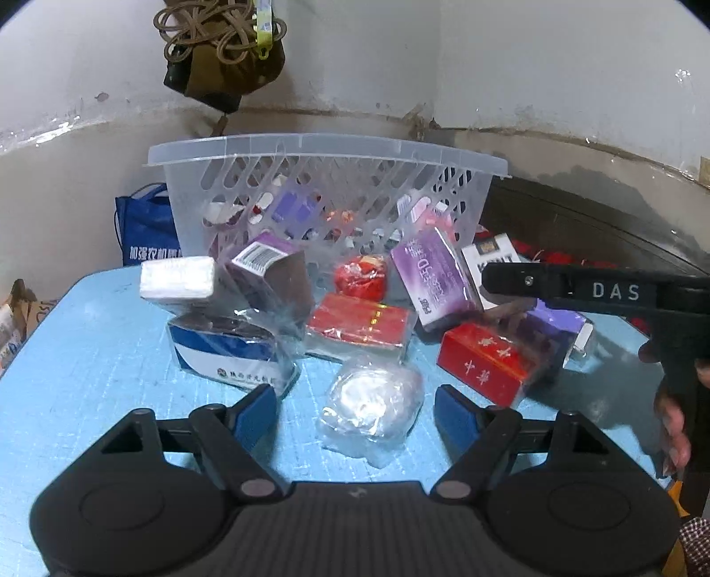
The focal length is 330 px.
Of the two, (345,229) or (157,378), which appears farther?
(345,229)

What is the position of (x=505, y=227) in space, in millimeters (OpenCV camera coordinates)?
(502, -288, 993)

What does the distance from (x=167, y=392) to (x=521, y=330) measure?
0.704 ft

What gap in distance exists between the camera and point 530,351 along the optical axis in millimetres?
174

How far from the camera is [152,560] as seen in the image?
3.3 centimetres

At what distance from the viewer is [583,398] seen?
174mm

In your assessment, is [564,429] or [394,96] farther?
[394,96]

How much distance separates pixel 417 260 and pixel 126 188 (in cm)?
84.7

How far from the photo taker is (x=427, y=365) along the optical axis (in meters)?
0.204

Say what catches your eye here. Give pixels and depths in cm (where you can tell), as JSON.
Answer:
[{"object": "blue counter", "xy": [89, 364], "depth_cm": 17.1}, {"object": "silver packet", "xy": [373, 400], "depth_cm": 14.0}, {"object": "clear basket", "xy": [329, 195]}]

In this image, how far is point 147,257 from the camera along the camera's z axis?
0.674 metres

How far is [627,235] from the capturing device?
0.698 metres

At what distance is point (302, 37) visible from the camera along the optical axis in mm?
758

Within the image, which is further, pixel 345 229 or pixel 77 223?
pixel 77 223

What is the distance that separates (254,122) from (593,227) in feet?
3.477

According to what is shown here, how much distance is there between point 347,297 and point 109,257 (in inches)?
33.36

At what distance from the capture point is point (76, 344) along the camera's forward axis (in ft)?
0.616

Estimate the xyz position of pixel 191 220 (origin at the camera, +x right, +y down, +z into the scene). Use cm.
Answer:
(-11.5, -6.6, 20.6)
